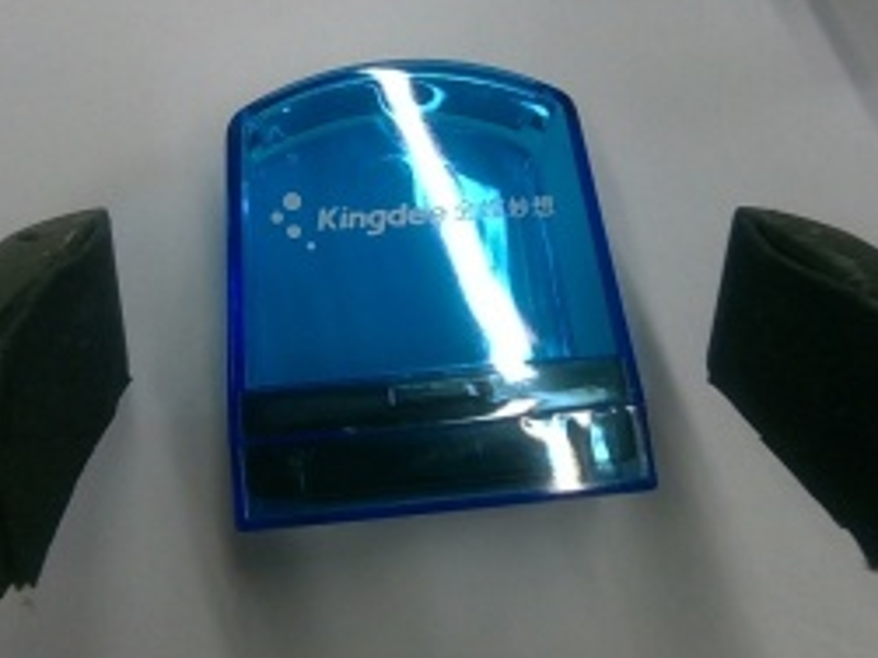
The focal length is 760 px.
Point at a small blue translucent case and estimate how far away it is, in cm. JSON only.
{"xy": [439, 390], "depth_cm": 9.2}
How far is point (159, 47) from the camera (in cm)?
12.0
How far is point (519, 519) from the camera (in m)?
0.10
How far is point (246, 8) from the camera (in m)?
0.12
